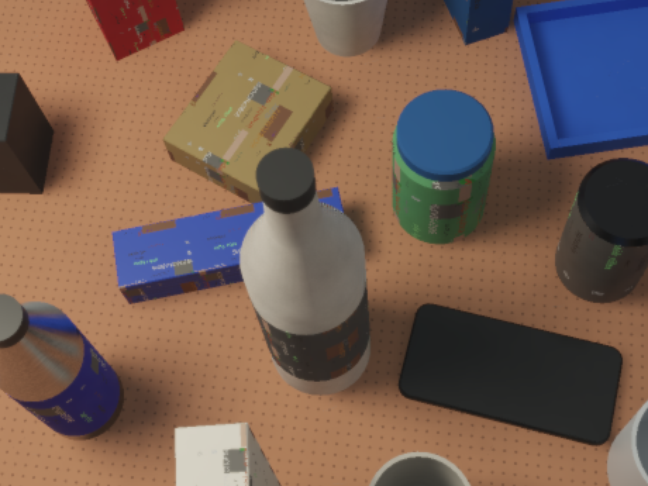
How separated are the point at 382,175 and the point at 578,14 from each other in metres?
0.223

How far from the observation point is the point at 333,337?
0.692 m

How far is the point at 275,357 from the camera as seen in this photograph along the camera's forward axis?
0.765 m

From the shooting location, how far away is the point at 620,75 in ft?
2.950

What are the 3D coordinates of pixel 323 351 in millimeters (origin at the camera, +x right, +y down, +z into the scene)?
(0, 71, 712)

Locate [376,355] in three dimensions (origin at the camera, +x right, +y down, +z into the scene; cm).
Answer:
(4.0, 8.5, 82.3)

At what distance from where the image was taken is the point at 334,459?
795mm

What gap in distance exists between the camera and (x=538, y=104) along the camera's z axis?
0.878 m

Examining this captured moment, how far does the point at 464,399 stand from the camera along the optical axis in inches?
31.42

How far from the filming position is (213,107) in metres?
0.870

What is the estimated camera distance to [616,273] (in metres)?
0.766

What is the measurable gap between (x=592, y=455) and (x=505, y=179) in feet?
0.744
